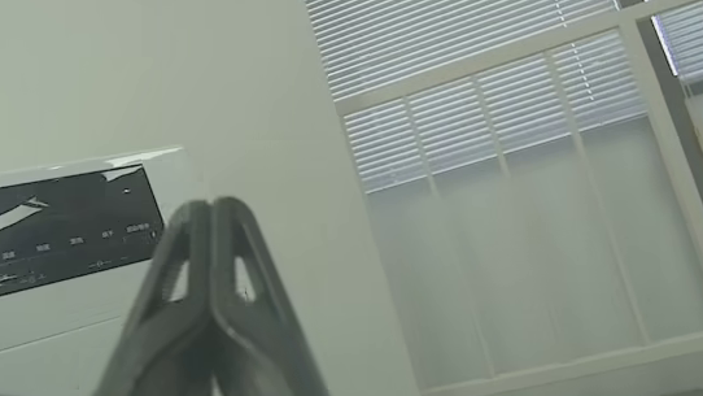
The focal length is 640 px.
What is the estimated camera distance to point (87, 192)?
0.486 m

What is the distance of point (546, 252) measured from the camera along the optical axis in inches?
72.70

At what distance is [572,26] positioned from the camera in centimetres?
176.1

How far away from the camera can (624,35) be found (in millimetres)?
1738

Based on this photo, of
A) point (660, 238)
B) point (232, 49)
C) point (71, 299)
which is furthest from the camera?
point (660, 238)

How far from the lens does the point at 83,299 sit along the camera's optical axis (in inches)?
18.10

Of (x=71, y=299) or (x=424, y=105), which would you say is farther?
(x=424, y=105)

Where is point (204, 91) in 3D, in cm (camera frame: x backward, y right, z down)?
(-110.1, -26.2, -18.9)

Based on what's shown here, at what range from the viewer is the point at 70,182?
1.575 ft

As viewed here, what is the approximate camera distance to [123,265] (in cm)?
48.4

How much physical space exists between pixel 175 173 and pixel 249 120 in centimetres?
64.3

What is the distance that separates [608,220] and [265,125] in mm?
1046

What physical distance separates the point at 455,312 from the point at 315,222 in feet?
2.570

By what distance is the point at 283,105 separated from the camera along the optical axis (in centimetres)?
123.8

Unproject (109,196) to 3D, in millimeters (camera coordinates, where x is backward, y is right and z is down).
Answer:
(-495, -197, 0)

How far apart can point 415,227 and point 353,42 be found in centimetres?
56.8

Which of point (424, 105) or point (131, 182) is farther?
point (424, 105)

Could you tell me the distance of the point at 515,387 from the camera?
1901 millimetres

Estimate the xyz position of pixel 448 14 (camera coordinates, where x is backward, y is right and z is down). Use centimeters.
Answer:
(-181.5, 26.0, -50.8)

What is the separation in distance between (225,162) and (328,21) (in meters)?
0.887

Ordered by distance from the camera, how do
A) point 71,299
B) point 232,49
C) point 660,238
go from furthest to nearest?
point 660,238, point 232,49, point 71,299

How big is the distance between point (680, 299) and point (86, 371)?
169.6 centimetres

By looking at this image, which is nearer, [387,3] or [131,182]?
[131,182]
